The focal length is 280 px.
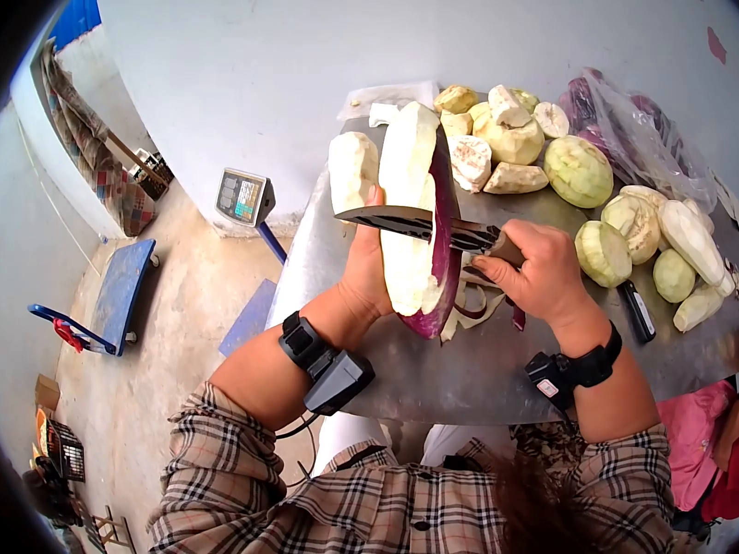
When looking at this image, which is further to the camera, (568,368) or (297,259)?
(297,259)

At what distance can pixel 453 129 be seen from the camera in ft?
1.48

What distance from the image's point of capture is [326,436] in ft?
1.92

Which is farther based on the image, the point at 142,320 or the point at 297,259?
the point at 142,320

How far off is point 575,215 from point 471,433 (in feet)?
1.56

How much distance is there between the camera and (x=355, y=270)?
0.26 meters

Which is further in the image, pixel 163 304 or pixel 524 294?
pixel 163 304

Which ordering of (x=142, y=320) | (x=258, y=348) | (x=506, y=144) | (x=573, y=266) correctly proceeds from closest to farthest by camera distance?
(x=573, y=266) → (x=258, y=348) → (x=506, y=144) → (x=142, y=320)

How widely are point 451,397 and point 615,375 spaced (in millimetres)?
179

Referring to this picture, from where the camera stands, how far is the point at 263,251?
1407 millimetres

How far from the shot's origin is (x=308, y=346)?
0.25 metres

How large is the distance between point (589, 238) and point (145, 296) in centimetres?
214.4

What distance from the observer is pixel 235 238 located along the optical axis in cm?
153.0

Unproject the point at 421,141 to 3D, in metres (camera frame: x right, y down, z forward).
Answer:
(0.044, -0.118, 0.223)

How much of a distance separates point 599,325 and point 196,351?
1.51 metres

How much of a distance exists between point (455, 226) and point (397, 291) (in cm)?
7.5

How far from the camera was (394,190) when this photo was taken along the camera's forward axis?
23.2 cm

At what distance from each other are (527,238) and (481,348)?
14.8 cm

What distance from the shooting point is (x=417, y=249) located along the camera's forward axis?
0.22m

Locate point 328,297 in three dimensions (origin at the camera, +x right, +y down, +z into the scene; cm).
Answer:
(-3.9, 1.9, 26.6)

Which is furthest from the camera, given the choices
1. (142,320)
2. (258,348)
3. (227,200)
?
(142,320)

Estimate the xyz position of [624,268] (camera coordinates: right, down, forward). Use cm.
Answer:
(34.9, -1.1, 27.1)

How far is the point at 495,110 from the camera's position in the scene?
1.236 feet
